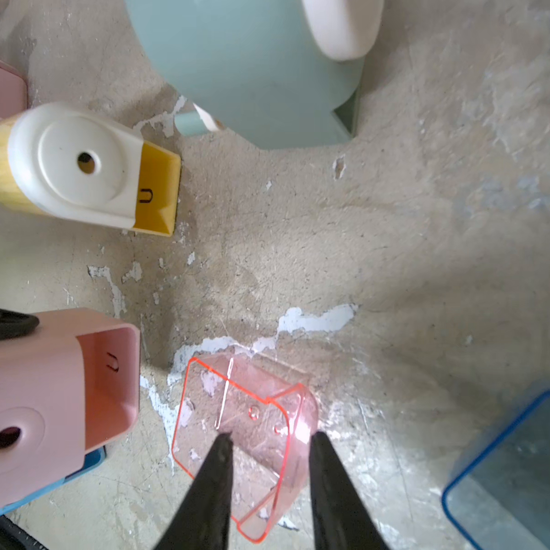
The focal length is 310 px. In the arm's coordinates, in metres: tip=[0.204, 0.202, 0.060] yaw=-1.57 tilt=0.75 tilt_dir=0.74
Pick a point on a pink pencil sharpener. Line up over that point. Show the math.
Pink pencil sharpener: pixel (14, 405)
Spot straight below the gripper: (333, 400)
Error right in the image ≈ -0.084 m
Error up in the image ≈ 0.007 m
Image right, in the arm's axes = (cos(yaw), sin(yaw)) = (cos(-1.57), sin(-1.57)) = (0.001, -1.000)
Image up, in the arm's axes = (-sin(yaw), cos(yaw)) = (1.000, 0.001)
Move = error right · image right + error up · image up = -0.084 · (0.001, -1.000) + 0.007 · (1.000, 0.001) = (0.007, 0.084) m
Target = tip + move = (0.204, 0.202) + (0.007, 0.084) = (0.211, 0.286) m
Length of the move = √(0.007² + 0.084²) = 0.084 m
Lined up before moving (within 0.02 m)? 0.084 ≥ 0.02, so no
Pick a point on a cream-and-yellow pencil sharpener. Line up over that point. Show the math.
Cream-and-yellow pencil sharpener: pixel (60, 163)
Spot straight below the gripper: (333, 400)
Error right in the image ≈ -0.088 m
Error up in the image ≈ 0.095 m
Image right, in the arm's axes = (cos(yaw), sin(yaw)) = (cos(-1.57), sin(-1.57)) = (0.001, -1.000)
Image up, in the arm's axes = (-sin(yaw), cos(yaw)) = (1.000, 0.001)
Move = error right · image right + error up · image up = -0.088 · (0.001, -1.000) + 0.095 · (1.000, 0.001) = (0.095, 0.088) m
Target = tip + move = (0.204, 0.202) + (0.095, 0.088) = (0.299, 0.290) m
Length of the move = √(0.095² + 0.088²) = 0.129 m
Lined up before moving (within 0.02 m)? 0.129 ≥ 0.02, so no
